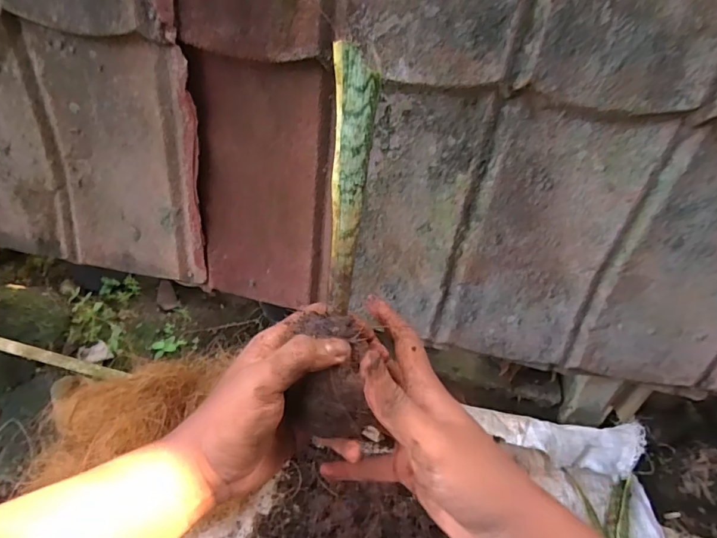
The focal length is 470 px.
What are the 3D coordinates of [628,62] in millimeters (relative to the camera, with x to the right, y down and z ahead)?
(272, -208, 475)

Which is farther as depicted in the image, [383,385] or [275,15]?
[275,15]

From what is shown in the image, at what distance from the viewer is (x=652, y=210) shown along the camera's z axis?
0.572 meters

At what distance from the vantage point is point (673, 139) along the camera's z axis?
0.515 m

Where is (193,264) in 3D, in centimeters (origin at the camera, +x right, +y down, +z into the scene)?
(-26.5, -0.7, 74.2)

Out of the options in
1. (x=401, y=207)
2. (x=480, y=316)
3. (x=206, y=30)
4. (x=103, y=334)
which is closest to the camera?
(x=206, y=30)

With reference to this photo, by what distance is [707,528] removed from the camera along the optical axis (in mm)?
824

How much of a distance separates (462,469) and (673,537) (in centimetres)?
78.4

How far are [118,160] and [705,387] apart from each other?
925 mm

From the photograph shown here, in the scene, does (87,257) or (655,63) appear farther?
(87,257)

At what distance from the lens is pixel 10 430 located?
762mm

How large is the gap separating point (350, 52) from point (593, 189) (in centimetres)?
42.9

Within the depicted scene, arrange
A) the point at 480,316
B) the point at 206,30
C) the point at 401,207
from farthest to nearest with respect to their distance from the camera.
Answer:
the point at 480,316 > the point at 401,207 > the point at 206,30

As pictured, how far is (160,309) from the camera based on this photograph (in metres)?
1.020

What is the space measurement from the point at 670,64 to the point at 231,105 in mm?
484

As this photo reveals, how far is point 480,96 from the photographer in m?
0.527

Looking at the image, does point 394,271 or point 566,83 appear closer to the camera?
point 566,83

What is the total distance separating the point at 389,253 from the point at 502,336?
21.3cm

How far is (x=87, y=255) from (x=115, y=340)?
0.211m

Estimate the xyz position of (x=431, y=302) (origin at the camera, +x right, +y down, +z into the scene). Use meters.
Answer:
(0.108, 0.050, 0.698)

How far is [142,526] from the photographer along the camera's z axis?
0.253 metres

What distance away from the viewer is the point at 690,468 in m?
0.891

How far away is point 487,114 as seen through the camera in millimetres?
536
